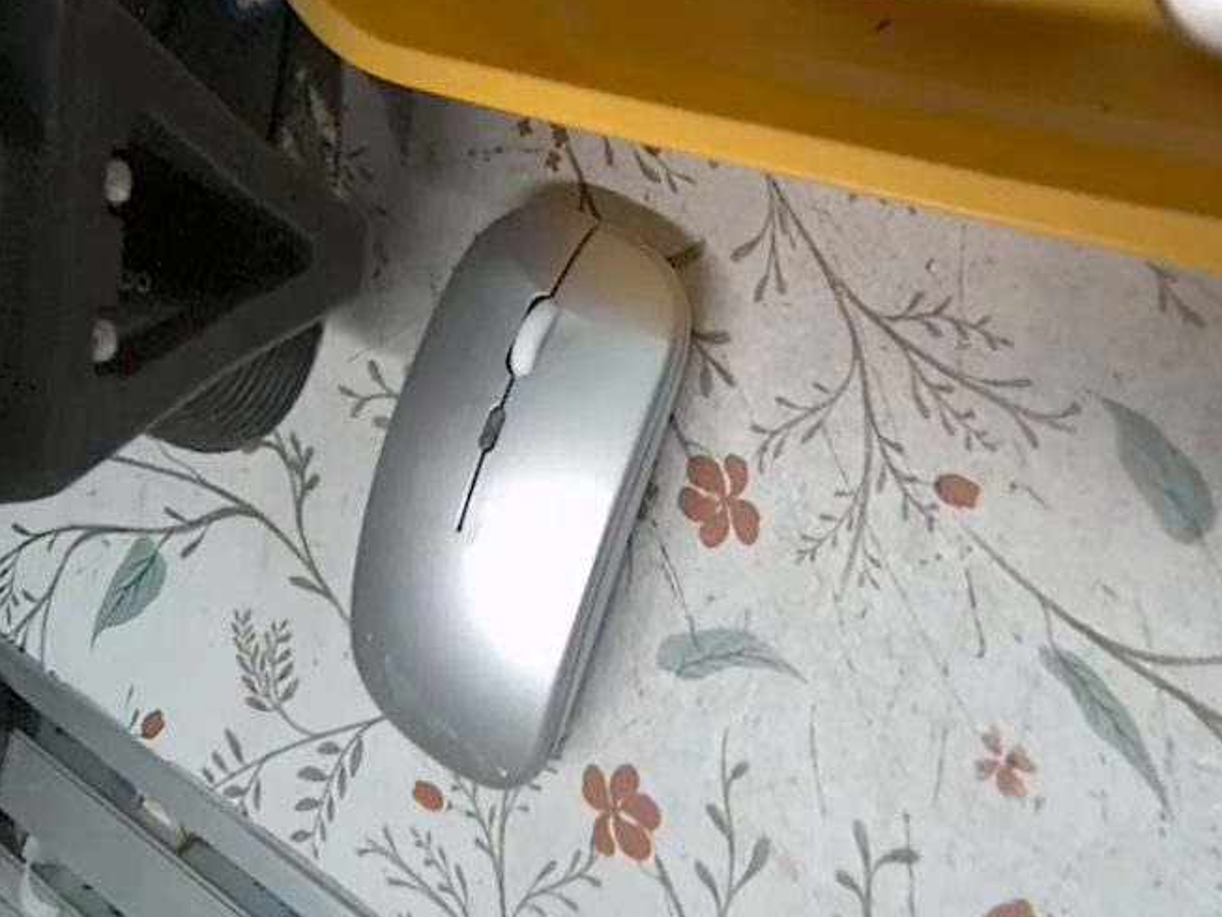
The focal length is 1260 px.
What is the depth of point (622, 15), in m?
0.263
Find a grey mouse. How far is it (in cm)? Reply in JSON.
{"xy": [536, 399], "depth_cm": 24.6}
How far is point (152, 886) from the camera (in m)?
0.319
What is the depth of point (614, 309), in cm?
24.6
